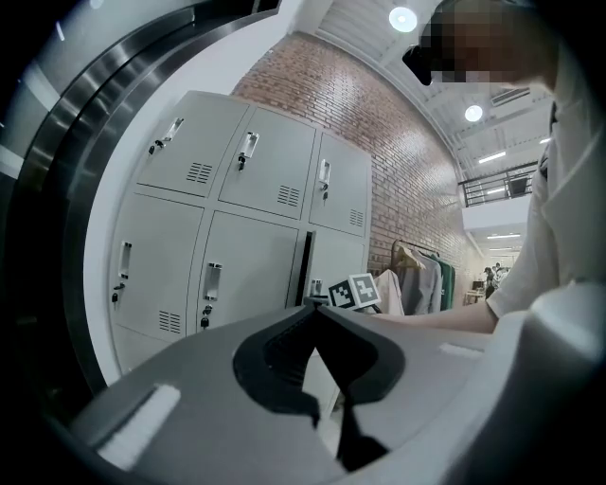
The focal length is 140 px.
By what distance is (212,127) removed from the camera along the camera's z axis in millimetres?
362

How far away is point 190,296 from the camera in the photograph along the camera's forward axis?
0.309 meters

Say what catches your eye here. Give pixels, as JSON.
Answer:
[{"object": "ajar door", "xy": [336, 260]}]
